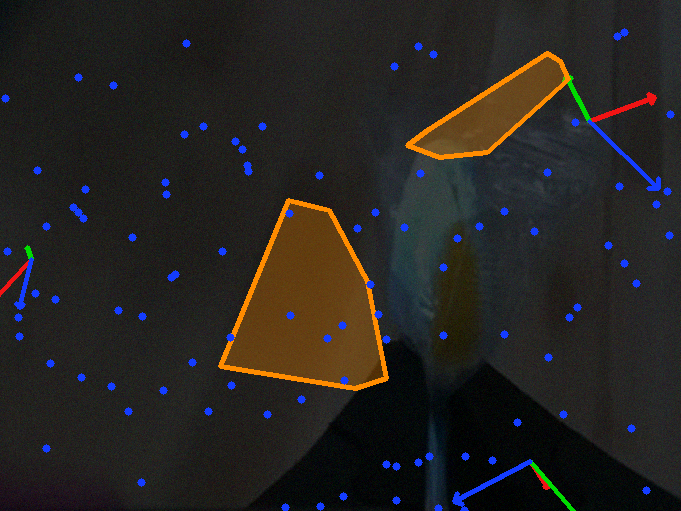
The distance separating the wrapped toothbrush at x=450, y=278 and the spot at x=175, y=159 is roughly 0.208 m.
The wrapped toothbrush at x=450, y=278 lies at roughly 0.094 m from the camera.
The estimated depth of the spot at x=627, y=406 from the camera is 0.315 m.
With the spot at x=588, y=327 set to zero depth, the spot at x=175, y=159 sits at -0.048 m.
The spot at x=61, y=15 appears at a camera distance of 0.288 m.
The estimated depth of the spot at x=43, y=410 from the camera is 0.219 m.
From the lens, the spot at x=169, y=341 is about 0.245 m away.
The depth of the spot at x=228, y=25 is 0.322 m.
